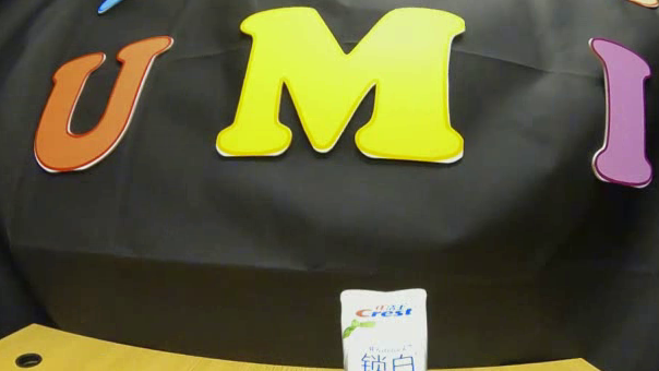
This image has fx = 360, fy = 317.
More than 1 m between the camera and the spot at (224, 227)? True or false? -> false
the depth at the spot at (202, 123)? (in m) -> 0.498
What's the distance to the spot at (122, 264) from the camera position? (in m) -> 0.458
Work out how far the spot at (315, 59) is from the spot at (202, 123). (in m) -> 0.194
